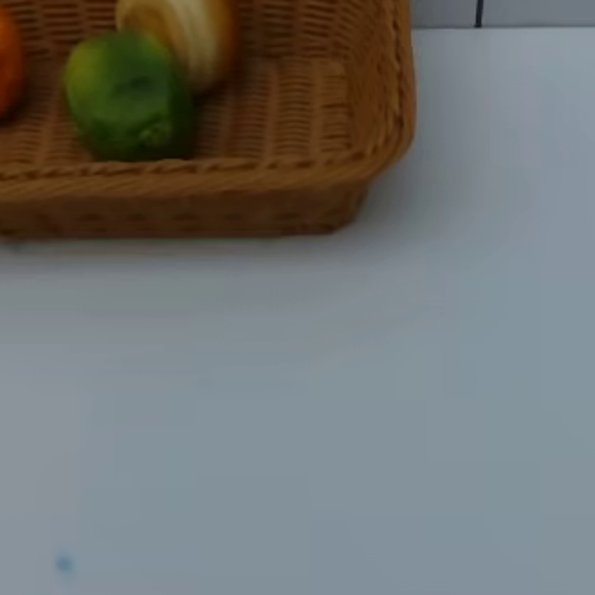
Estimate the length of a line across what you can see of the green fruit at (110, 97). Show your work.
Actual span ~ 6.1 cm
Endpoints: (67, 100), (189, 92)
Span in pixels = sqrt((189 - 67)**2 + (100 - 92)**2) = 122 px
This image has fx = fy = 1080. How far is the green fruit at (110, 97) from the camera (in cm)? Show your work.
Depth = focal length * actual span / span in pixels = 1080 * 6.1 / 122 = 54.0 cm
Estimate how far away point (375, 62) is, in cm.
57.3
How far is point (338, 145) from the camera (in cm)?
58.9
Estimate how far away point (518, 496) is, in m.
0.454
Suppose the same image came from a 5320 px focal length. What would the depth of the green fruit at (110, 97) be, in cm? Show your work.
Depth = focal length * actual span / span in pixels = 5320 * 6.1 / 122 = 266.0 cm
